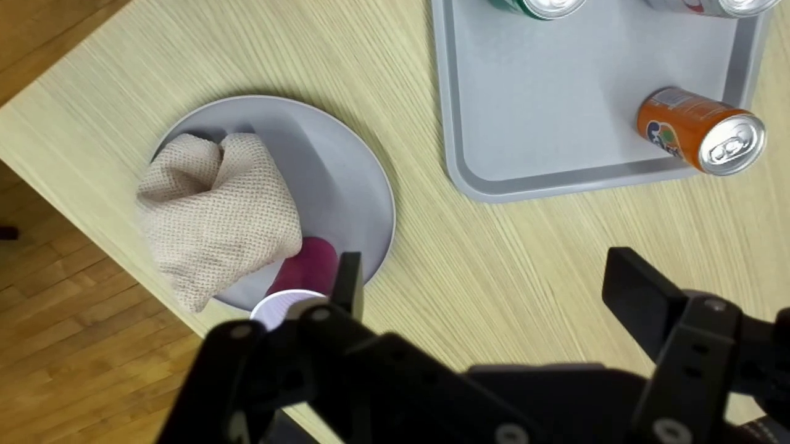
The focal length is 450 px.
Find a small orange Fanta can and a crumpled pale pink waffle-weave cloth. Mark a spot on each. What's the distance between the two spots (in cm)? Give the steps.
Small orange Fanta can: pixel (701, 131), depth ≈ 37.1 cm
Crumpled pale pink waffle-weave cloth: pixel (220, 222), depth ≈ 40.5 cm
Offset in the image plane ≈ 41.7 cm
Depth offset = 40.5 - 37.1 = 3.4 cm
Straight-line distance = sqrt(offset in the image plane^2 + depth offset^2) = sqrt(41.7^2 + 3.4^2) = 41.8 cm
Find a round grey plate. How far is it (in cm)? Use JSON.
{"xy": [357, 191], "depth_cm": 48.7}
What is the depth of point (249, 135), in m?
0.428
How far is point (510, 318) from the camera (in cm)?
58.0
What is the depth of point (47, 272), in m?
1.354
